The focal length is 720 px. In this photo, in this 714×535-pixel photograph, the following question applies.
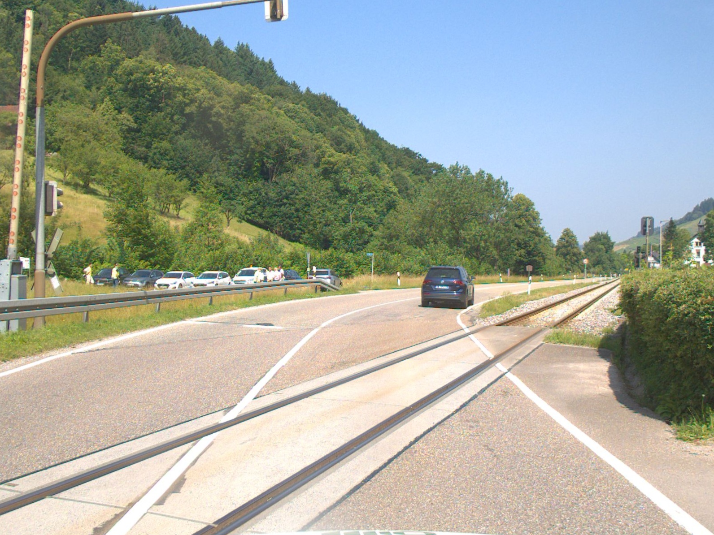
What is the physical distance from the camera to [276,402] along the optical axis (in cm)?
773

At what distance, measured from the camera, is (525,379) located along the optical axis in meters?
9.64

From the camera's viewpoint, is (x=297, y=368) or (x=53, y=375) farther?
(x=297, y=368)

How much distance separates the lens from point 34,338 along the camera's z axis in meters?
11.3

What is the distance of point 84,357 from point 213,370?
2.16 m

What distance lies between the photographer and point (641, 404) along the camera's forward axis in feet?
26.1

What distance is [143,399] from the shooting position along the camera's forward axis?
775 centimetres

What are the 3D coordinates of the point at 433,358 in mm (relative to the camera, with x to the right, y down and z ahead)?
(1226, 1388, 11638)

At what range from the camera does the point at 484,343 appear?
13813 mm

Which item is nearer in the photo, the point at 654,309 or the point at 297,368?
the point at 654,309

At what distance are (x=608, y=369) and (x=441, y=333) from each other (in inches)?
214

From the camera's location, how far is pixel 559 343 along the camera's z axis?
46.8ft

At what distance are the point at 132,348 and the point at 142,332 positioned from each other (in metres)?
2.45

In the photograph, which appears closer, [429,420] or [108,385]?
[429,420]

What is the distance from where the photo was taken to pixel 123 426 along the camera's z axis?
653 centimetres

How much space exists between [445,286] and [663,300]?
1997 cm

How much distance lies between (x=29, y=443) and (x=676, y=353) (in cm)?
652

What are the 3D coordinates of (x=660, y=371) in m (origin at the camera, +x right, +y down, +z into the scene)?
(4.13, 1.35, 9.97)

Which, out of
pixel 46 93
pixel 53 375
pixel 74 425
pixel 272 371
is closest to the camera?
pixel 74 425

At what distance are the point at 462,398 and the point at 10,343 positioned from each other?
6.95 m

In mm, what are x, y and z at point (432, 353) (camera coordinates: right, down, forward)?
(1285, 1390, 12360)

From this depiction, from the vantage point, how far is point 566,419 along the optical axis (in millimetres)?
7246

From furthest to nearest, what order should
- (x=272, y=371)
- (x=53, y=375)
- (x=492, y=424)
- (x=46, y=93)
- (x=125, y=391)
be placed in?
(x=46, y=93), (x=272, y=371), (x=53, y=375), (x=125, y=391), (x=492, y=424)
